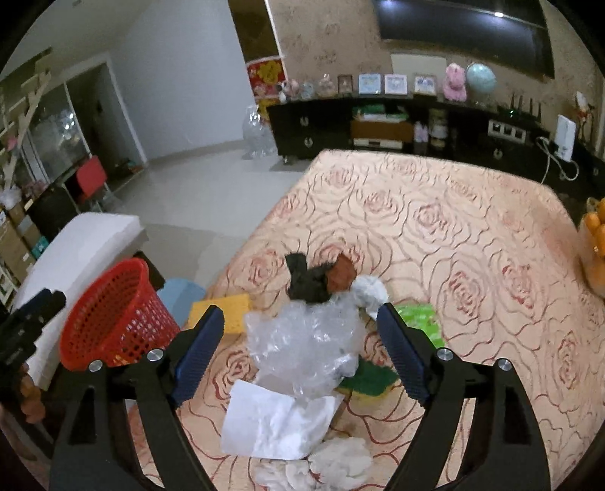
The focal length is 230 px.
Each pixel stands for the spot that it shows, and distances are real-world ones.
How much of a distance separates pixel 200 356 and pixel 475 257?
1.067 feet

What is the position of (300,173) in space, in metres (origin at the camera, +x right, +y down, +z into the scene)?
(-0.003, -0.470, 1.398)

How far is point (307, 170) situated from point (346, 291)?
383mm

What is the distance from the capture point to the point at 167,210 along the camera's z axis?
150.7 centimetres

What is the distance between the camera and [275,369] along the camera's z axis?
0.14 metres

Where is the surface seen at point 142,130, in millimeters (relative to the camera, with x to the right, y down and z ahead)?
(-2287, -1724, 2485)

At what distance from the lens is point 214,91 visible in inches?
69.10

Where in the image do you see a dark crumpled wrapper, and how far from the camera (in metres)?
(310,280), 0.191 metres

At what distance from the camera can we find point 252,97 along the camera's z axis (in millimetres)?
1690

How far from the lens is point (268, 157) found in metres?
1.72

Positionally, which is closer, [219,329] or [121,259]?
[219,329]

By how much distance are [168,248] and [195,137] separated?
5.836 ft

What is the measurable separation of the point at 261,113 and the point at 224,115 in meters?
0.52

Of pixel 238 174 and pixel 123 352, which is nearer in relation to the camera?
pixel 123 352

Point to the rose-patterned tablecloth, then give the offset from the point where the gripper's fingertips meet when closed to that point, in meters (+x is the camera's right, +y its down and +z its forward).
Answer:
(473, 242), offset (0.247, -0.046, 0.140)

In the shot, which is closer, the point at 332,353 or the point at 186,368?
the point at 186,368

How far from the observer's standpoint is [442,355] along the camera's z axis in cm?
6.6

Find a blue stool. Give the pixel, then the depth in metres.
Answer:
[182,298], 0.454 metres

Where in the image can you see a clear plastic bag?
(306,344)

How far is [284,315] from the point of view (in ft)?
0.55

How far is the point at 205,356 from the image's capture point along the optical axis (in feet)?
0.28

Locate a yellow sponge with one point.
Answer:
(237, 313)
